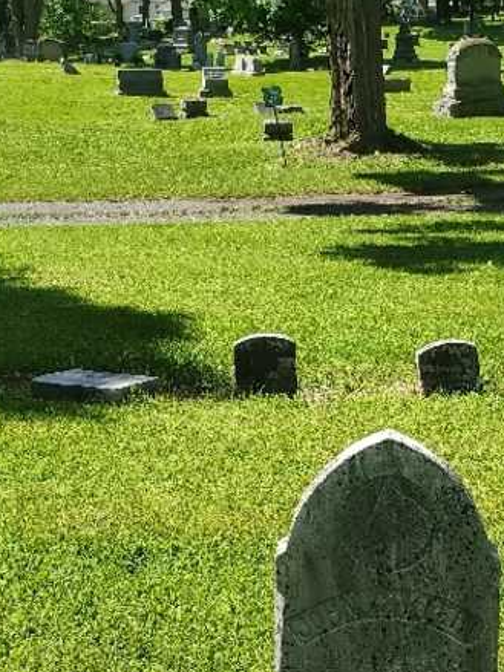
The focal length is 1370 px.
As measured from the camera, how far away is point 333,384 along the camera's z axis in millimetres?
10428

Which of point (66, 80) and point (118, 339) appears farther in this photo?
point (66, 80)

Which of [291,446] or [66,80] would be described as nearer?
[291,446]

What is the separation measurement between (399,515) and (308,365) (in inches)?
278

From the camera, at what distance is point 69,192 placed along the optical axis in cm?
2186

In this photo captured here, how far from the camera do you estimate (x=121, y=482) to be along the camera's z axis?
26.8ft

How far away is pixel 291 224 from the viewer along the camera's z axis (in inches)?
710

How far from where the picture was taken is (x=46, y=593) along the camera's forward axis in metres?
6.62

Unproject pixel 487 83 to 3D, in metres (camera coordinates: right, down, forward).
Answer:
(5.09, -5.45, 29.23)

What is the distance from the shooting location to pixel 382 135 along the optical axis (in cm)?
2303

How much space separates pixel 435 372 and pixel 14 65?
4548 cm

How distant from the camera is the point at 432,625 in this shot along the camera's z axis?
397 centimetres

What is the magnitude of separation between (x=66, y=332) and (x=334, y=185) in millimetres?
9450

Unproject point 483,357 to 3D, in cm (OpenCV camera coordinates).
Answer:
(185, 17, 1081)

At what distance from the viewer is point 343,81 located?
22.6 meters

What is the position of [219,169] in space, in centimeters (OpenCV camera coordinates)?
(-52, -280, 2319)

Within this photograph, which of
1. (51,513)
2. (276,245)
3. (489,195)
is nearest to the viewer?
(51,513)

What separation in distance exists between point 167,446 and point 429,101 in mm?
25215

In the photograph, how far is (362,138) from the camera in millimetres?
22909

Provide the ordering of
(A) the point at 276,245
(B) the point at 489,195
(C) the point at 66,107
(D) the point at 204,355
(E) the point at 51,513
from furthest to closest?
1. (C) the point at 66,107
2. (B) the point at 489,195
3. (A) the point at 276,245
4. (D) the point at 204,355
5. (E) the point at 51,513

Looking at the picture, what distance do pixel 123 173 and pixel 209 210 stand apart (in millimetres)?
3797

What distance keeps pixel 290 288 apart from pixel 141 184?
29.2 ft

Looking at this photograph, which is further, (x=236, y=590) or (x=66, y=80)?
(x=66, y=80)
